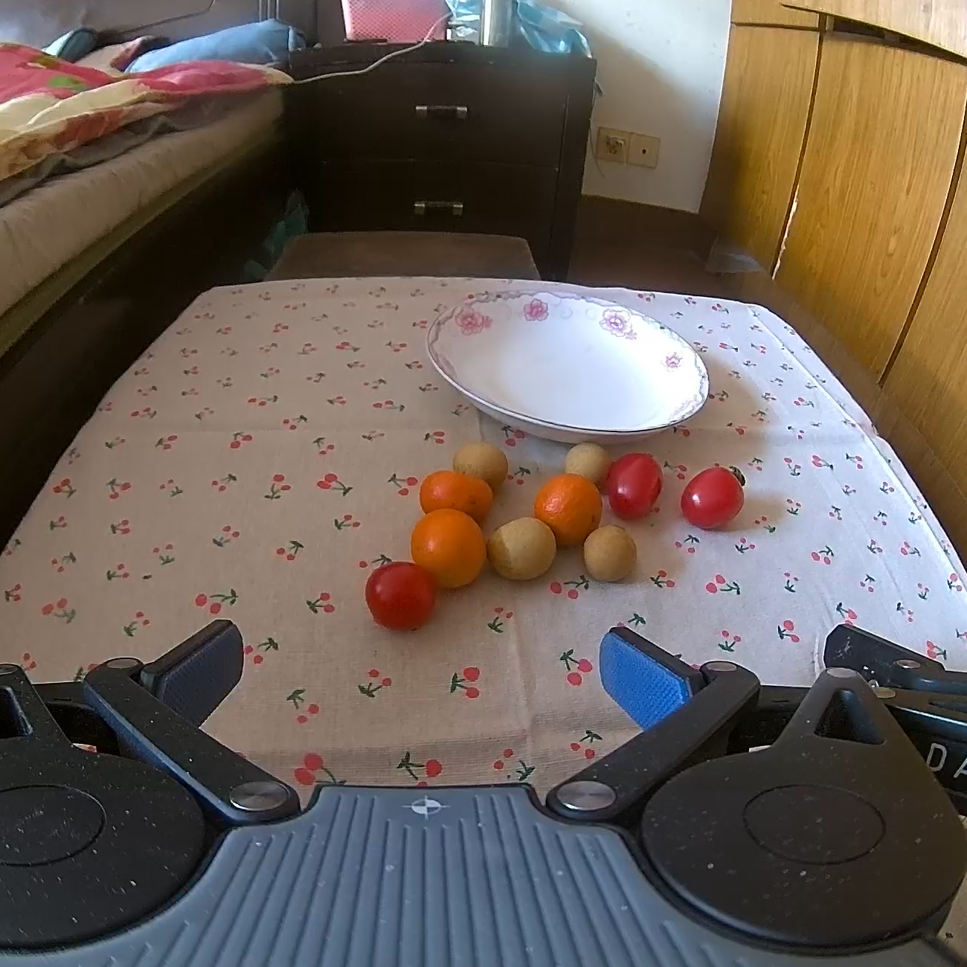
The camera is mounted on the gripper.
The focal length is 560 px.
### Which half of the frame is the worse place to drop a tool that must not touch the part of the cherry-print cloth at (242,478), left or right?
left

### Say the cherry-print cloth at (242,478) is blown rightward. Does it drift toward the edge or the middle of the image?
the middle

